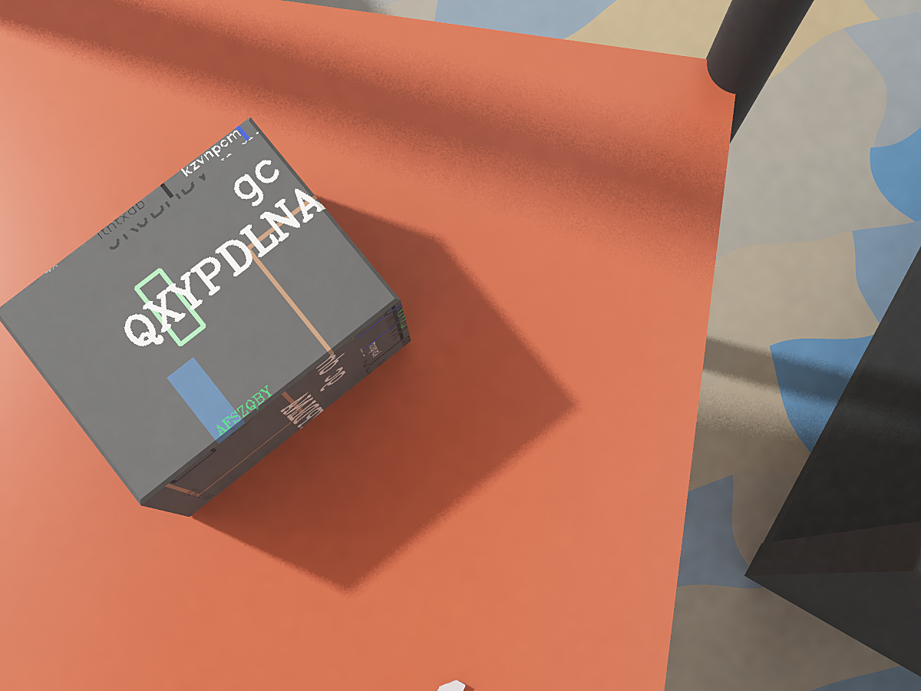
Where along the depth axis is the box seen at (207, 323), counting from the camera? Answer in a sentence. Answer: The depth is 26.1 cm.
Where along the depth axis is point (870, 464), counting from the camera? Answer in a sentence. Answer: The depth is 61.6 cm.
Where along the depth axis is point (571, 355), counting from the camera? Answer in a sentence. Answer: The depth is 30.6 cm.
